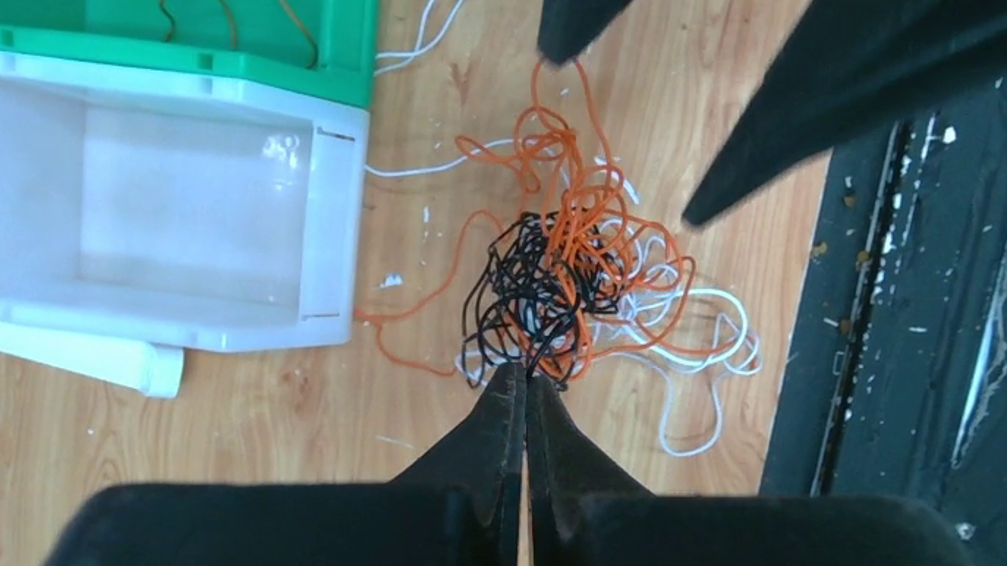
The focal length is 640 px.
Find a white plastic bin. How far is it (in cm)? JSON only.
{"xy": [148, 191], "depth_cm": 35.5}
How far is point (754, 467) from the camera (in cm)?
36.0
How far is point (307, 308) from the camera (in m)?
0.314
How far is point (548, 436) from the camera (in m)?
0.100
